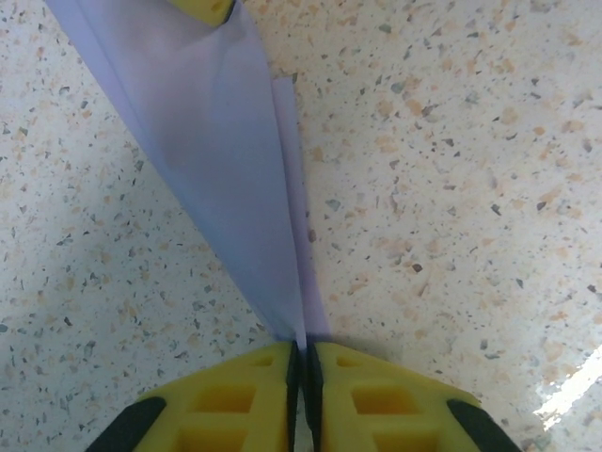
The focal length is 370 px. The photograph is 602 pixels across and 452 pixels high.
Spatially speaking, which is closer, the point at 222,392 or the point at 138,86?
the point at 222,392

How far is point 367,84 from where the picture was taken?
0.093 metres

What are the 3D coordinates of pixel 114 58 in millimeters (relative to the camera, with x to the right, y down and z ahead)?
(-59, -53, 114)

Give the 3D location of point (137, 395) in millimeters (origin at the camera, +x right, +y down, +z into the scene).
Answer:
(-49, 51, 108)

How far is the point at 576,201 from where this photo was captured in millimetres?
79

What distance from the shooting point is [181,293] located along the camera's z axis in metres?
0.106

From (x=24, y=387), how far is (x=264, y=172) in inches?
4.32

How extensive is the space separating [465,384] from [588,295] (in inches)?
1.28

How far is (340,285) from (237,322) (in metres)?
0.030

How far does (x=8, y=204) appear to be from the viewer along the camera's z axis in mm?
128

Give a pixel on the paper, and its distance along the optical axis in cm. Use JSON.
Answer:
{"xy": [216, 160], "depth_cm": 10.3}

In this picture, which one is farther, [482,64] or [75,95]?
[75,95]

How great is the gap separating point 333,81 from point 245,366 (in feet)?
0.238

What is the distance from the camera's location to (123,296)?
11.2cm

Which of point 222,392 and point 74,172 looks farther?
point 74,172

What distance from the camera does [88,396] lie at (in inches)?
4.47

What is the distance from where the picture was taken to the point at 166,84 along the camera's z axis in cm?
10.9

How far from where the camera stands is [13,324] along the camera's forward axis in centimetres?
12.4
